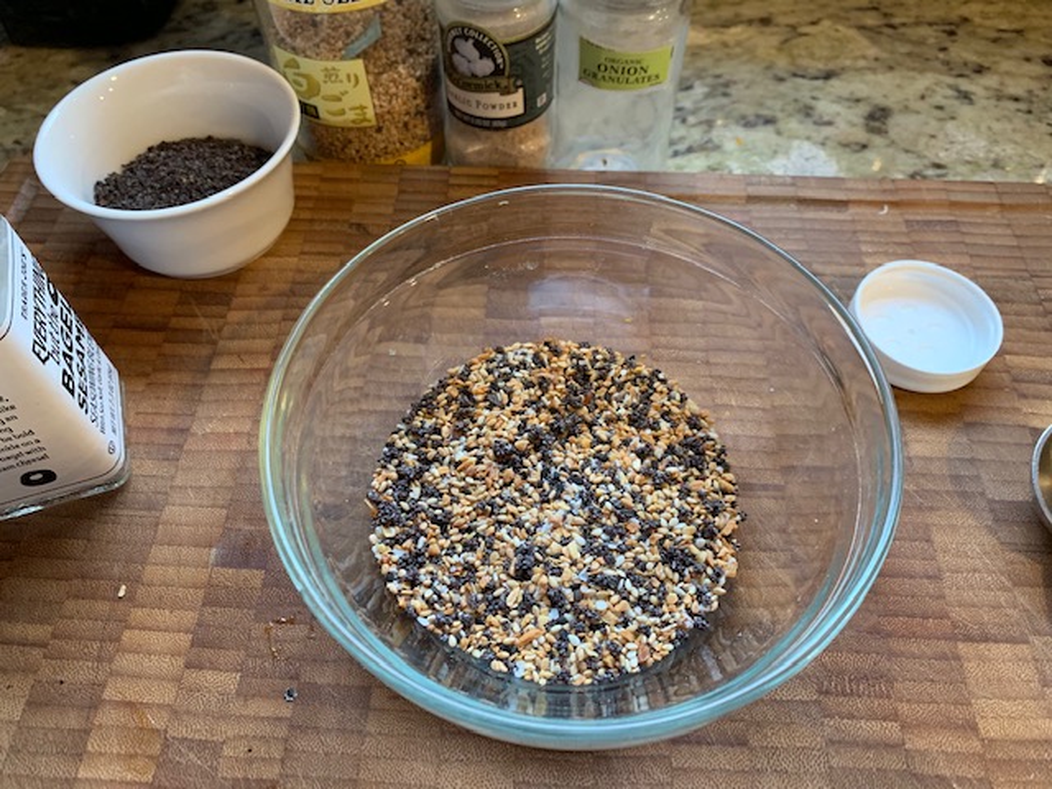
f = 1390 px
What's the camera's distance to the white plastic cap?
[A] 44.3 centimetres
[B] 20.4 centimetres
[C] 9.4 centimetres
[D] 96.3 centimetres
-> A
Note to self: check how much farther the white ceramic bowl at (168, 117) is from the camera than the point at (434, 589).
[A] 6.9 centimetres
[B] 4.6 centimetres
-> A
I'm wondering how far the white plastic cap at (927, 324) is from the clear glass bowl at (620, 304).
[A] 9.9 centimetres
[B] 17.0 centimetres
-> A
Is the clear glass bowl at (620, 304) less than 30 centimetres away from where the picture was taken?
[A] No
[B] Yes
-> A
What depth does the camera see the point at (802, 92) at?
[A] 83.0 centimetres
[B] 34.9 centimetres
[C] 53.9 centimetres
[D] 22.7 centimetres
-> C
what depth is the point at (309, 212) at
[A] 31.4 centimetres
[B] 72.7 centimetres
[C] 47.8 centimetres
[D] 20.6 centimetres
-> C
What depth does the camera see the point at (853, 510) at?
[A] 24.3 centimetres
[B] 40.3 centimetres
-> B
